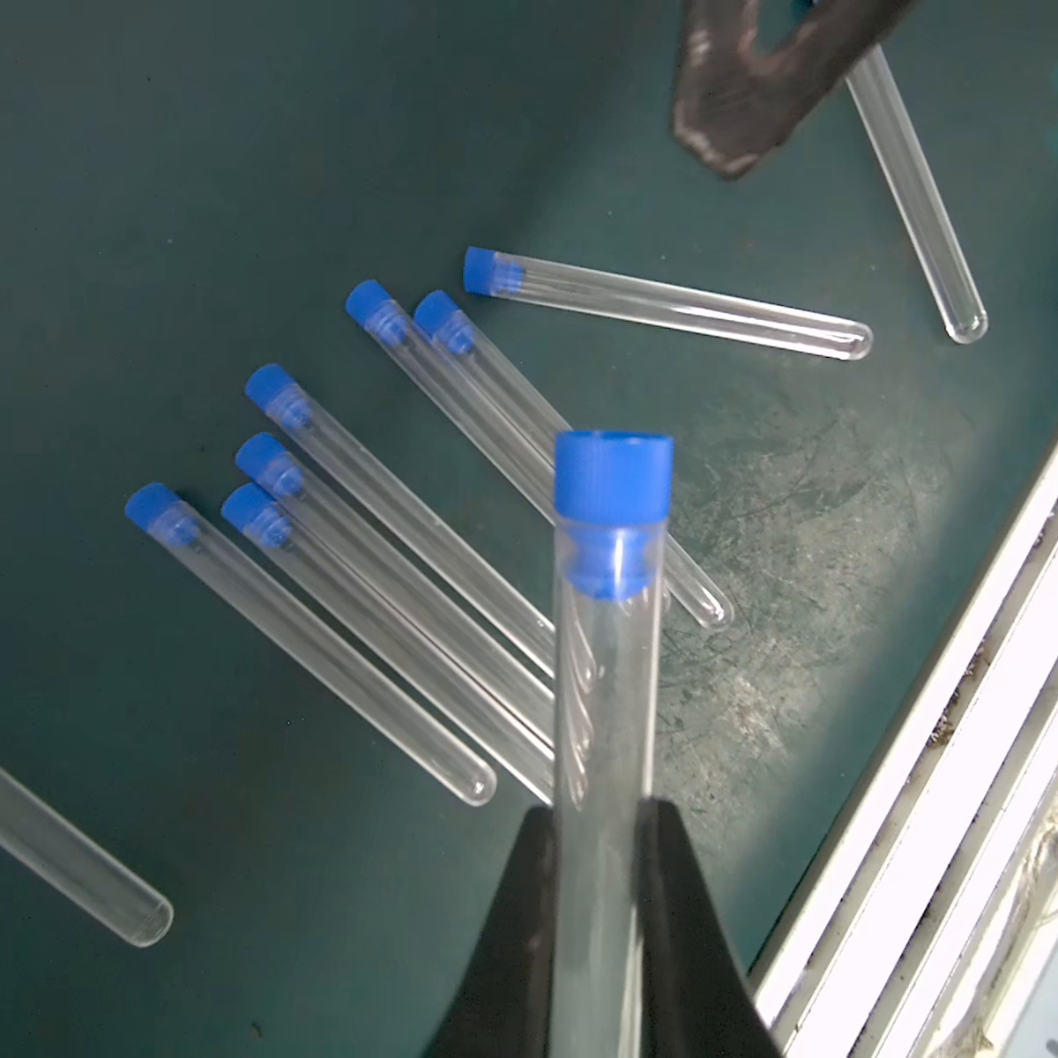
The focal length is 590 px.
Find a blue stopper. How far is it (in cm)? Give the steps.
Location: (267, 465)
Opposite edges: (245, 442), (300, 493)
Size in the image = √((300 − 245)² + (493 − 442)²) = 75 px
True size ≈ 2.5 cm
Distance = focal length × true size / size in the image = 590 × 2.5 / 75 = 19.7 cm
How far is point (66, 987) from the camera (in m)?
0.196
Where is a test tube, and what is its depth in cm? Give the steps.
Location: (156, 509)
Opposite edges: (137, 492), (490, 796)
Size in the image = √((490 − 137)² + (796 − 492)²) = 466 px
True size ≈ 15.9 cm
Distance = focal length × true size / size in the image = 590 × 15.9 / 466 = 20.1 cm
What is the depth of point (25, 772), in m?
0.199
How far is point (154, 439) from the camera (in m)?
0.210
